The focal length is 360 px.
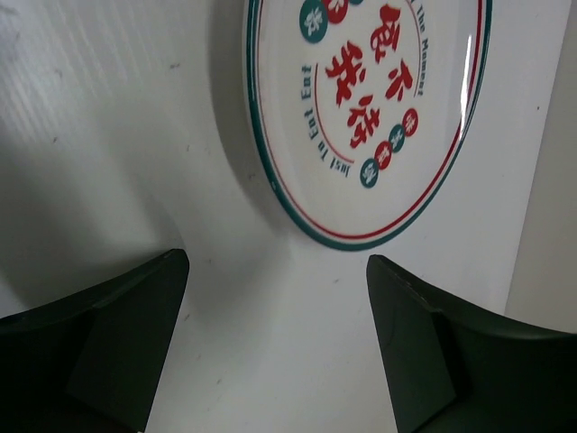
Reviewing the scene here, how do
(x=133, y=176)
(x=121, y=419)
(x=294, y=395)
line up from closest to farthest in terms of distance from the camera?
(x=121, y=419) < (x=133, y=176) < (x=294, y=395)

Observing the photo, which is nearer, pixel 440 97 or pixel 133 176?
pixel 133 176

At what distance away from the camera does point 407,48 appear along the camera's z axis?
206 mm

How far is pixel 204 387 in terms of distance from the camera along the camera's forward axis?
18.2 cm

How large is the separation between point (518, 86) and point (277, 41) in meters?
0.336

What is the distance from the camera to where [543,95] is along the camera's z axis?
430mm

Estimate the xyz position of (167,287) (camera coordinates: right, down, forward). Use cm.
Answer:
(-4.4, 2.5, 12.8)

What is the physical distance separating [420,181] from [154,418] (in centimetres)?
21.0

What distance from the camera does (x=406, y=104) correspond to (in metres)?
0.221

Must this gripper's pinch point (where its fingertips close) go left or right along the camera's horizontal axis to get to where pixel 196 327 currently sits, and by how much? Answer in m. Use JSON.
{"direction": "left", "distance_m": 0.037}

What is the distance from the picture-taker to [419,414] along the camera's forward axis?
88mm

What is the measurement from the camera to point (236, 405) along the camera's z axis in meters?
0.204

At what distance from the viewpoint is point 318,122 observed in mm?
174

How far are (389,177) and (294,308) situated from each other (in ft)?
0.340

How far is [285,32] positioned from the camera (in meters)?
0.143

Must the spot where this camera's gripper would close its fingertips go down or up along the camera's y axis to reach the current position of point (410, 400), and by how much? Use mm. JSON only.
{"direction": "down", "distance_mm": 32}

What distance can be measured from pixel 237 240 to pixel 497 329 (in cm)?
12.0

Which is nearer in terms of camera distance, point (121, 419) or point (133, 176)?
point (121, 419)

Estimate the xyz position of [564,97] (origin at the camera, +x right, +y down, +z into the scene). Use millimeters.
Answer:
(349, -154, 442)

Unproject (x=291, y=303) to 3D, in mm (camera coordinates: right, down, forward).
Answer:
(2, 50, 211)

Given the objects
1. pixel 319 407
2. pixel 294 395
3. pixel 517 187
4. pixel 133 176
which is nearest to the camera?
pixel 133 176

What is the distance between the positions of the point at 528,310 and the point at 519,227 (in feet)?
0.598

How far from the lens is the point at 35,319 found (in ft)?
0.242

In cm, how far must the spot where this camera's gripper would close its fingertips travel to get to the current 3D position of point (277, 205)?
3.8

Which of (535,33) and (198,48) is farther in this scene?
(535,33)

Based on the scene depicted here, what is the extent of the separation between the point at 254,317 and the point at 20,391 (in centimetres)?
13.6

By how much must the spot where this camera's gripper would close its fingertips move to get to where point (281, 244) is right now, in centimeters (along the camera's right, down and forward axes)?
(0.2, -0.3, 4.1)
